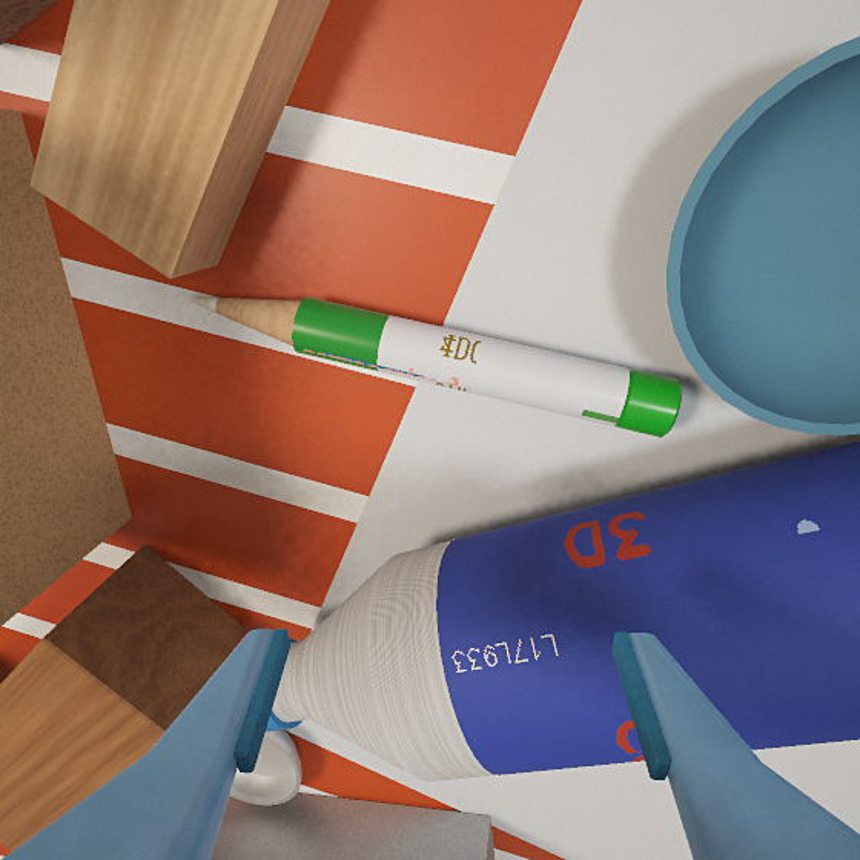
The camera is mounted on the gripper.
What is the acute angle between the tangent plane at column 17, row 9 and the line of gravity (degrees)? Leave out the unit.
0

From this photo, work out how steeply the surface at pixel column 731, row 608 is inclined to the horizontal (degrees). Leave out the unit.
38

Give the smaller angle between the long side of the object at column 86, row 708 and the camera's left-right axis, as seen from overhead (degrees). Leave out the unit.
46

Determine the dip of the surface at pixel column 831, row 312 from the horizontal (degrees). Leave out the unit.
0

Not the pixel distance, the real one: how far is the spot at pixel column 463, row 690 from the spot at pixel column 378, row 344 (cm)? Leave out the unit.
9.6

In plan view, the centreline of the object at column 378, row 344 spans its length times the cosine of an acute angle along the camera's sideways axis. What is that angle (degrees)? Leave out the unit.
10

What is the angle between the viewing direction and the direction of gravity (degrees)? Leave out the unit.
27

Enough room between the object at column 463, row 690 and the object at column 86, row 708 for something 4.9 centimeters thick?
Nope.

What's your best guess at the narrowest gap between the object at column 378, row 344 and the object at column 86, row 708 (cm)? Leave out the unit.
11.4

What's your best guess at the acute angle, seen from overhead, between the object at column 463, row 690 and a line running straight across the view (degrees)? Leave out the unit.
23

